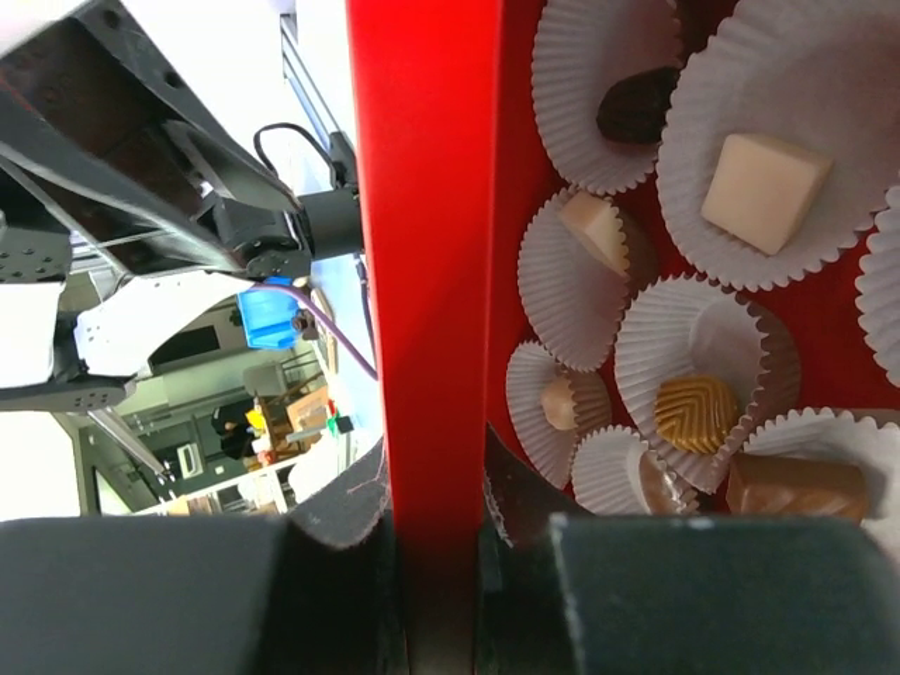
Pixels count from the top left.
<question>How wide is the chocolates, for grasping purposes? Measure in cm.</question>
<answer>2.8cm</answer>
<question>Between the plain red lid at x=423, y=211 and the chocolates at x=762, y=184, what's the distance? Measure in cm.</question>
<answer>14.1cm</answer>
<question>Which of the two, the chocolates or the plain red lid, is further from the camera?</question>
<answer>The chocolates</answer>
